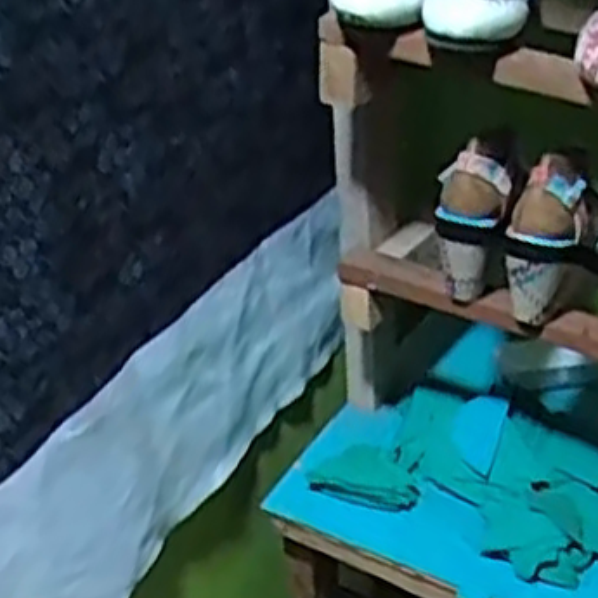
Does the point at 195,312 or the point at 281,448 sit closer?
the point at 195,312

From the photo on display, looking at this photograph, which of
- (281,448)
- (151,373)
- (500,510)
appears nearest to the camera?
(151,373)

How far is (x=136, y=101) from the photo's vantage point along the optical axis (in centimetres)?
90.9

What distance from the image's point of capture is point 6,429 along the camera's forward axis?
86.5cm

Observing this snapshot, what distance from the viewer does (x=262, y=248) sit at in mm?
1148

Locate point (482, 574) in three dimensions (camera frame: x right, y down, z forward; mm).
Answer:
(189, 284, 1104)

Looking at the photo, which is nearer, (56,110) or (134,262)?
(56,110)

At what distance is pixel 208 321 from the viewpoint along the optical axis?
110.3 centimetres

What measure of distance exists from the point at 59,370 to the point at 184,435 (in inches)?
9.66

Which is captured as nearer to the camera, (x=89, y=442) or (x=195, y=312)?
(x=89, y=442)

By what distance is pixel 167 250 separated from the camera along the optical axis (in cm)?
100.2

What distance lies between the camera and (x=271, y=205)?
113.0 cm

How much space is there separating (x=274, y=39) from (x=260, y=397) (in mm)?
409

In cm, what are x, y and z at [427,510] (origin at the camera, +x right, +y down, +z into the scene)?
(13.9, 23.1, 117.7)

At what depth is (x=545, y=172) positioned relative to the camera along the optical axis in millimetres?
959

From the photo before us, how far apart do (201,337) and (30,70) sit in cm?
37.1

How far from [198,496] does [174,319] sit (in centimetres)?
21.9

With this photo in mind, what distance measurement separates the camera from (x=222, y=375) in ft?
3.803

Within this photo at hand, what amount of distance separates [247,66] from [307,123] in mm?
87

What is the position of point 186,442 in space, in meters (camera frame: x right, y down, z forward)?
(-0.114, 0.147, 1.127)

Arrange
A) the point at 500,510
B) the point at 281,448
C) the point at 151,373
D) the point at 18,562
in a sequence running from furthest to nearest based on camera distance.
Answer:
the point at 281,448 > the point at 500,510 > the point at 151,373 > the point at 18,562

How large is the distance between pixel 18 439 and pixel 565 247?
493 mm

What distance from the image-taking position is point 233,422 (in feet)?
3.930
